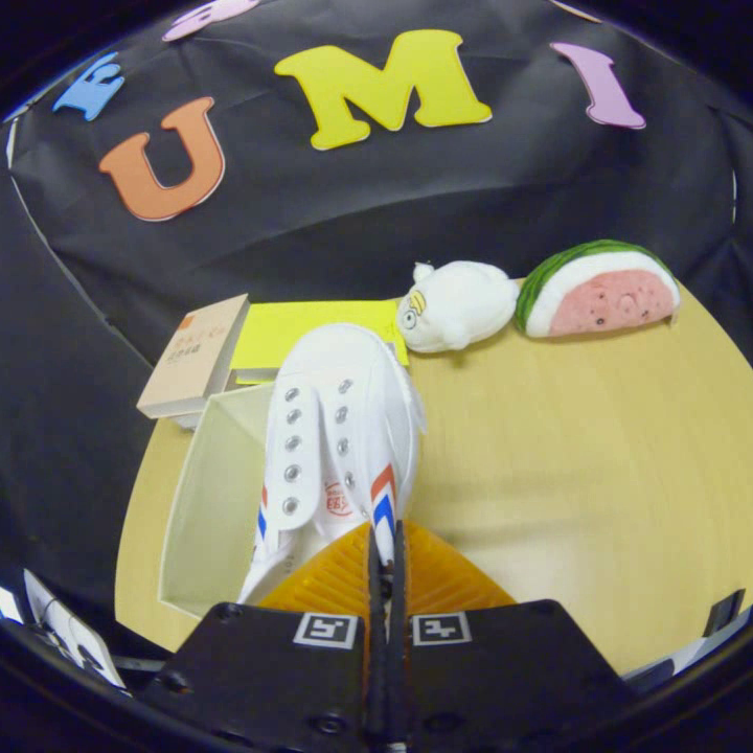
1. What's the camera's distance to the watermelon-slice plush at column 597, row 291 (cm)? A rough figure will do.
~40 cm
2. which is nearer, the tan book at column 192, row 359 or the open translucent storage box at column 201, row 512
The open translucent storage box
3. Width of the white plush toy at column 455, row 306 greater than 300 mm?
No
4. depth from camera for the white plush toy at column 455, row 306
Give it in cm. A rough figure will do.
~46 cm
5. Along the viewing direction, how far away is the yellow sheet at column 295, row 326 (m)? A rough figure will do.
~0.52 m
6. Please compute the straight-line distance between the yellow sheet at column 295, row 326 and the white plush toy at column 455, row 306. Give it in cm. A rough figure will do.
~25 cm
